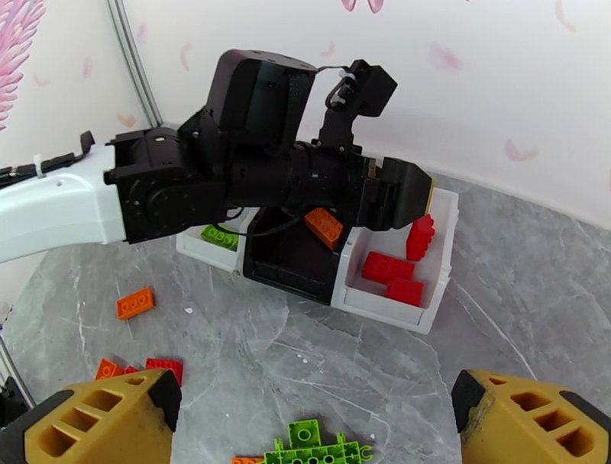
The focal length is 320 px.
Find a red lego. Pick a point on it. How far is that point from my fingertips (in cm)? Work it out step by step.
Where the fingertips would meet: pixel (320, 393), depth ≈ 9.0 cm
Red lego: pixel (380, 268), depth ≈ 40.0 cm
Forward = object depth - fingertip depth = 40.0 - 9.0 = 31.0 cm
Right of the fingertips ≈ 8.3 cm
Down from the fingertips ≈ -0.6 cm
Total distance = sqrt(forward^2 + right^2 + down^2) = sqrt(31.0^2 + 8.3^2 + (-0.6)^2) = 32.1 cm
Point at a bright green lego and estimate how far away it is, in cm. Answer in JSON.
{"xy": [306, 450], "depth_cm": 27.1}
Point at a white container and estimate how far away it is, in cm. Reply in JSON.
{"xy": [357, 295], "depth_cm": 35.7}
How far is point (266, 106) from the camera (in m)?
0.194
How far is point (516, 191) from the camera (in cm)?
50.6
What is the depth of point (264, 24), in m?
0.480
